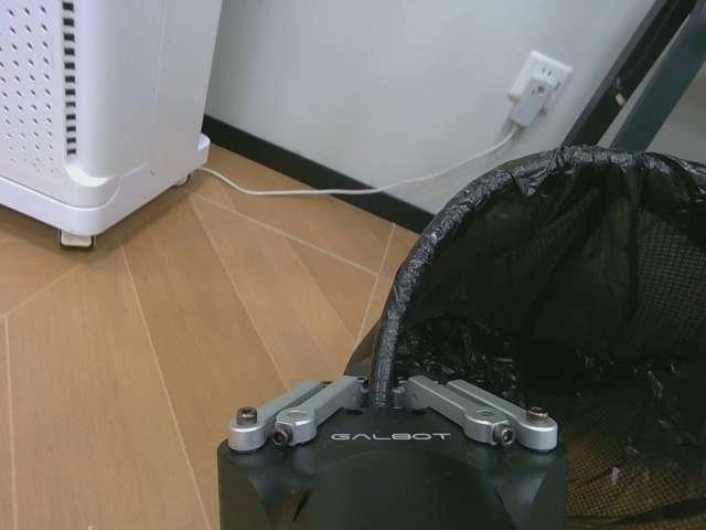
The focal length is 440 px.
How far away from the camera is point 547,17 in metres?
0.767

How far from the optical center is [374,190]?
38.71 inches

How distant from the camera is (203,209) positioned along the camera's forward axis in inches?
31.93

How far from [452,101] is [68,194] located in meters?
0.691

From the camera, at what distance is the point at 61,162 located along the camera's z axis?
506mm

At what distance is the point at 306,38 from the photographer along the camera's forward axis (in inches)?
34.31

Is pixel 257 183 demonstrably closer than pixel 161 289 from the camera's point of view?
No

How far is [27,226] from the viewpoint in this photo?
2.034ft

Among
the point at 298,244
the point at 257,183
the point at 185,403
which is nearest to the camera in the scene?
the point at 185,403

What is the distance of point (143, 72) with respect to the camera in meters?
0.525

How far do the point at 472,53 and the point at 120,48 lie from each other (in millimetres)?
618

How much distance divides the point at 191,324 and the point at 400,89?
2.015 ft

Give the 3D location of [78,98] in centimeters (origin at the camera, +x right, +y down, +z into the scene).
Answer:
(-30.0, -18.7, 47.1)

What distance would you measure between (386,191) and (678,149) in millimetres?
579

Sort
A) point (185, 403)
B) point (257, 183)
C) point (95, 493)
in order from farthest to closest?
point (257, 183) > point (185, 403) > point (95, 493)

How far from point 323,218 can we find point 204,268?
0.324 meters

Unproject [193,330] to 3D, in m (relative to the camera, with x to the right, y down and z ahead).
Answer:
(-0.218, 0.081, 0.589)

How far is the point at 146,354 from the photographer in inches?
20.95

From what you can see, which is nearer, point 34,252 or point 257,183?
point 34,252

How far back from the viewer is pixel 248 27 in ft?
2.900

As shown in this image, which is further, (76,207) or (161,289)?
(161,289)

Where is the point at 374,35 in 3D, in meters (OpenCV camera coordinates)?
(0.039, -0.457, 0.843)

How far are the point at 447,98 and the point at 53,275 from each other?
2.446 ft
